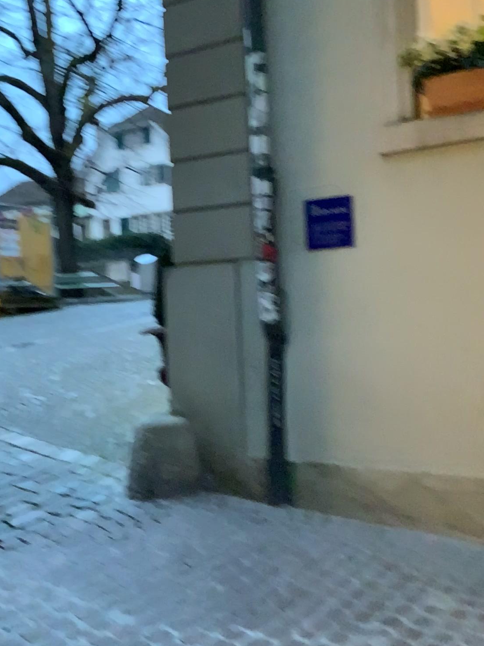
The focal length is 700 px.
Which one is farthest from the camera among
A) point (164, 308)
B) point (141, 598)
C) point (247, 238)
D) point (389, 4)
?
point (164, 308)

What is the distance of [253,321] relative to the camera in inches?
159

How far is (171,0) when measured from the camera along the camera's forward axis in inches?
166

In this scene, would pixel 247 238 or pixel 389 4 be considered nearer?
pixel 389 4

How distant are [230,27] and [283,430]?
2.33 meters

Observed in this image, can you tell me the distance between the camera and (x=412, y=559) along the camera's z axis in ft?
10.8

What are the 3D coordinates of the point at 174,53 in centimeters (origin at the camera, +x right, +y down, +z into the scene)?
(-41, -165, 424)

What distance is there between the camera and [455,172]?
139 inches

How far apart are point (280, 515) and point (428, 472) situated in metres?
0.80

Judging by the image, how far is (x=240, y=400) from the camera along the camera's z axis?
4.13 metres

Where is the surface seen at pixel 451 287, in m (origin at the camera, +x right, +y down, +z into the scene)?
(1.05, -0.18, 3.56)

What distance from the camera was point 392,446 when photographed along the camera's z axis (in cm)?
375

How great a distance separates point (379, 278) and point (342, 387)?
0.62 meters

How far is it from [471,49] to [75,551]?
3.07 m

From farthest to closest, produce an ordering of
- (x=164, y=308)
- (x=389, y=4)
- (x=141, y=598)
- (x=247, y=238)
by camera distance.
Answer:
(x=164, y=308)
(x=247, y=238)
(x=389, y=4)
(x=141, y=598)

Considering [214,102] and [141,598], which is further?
[214,102]

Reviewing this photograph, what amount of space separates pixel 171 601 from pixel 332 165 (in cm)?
231

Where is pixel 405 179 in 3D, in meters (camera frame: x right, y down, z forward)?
(0.84, -0.74, 3.63)

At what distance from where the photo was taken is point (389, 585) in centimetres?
301

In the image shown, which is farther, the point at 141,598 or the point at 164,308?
the point at 164,308

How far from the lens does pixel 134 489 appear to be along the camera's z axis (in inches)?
159

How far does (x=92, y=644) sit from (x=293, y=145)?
2.67 meters

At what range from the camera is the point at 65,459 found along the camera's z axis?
467 centimetres
